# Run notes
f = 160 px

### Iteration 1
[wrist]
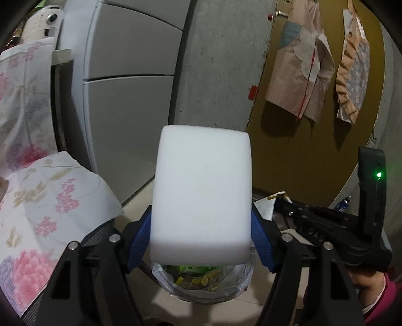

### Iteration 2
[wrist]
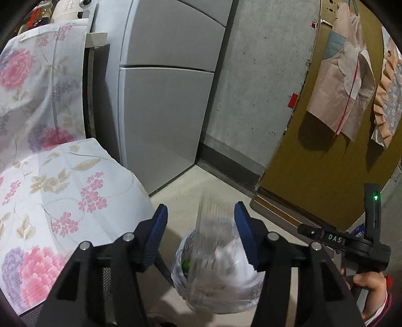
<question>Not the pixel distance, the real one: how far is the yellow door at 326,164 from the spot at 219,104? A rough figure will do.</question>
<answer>It's about 67 cm.</answer>
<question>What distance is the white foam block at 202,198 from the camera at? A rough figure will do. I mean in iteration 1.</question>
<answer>Approximately 10 cm.</answer>
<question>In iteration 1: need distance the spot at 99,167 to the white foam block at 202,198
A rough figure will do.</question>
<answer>My estimate is 54 cm.</answer>
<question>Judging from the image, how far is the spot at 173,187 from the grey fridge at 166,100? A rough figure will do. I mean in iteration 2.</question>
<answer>It's about 48 cm.</answer>
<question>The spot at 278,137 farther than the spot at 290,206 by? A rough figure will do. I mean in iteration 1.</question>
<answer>Estimated 53 cm.</answer>
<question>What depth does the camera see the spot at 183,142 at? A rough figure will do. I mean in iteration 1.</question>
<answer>The camera is 11 cm from the spot at 183,142.</answer>
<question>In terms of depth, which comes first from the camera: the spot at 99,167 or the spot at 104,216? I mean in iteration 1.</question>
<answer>Closer: the spot at 104,216</answer>
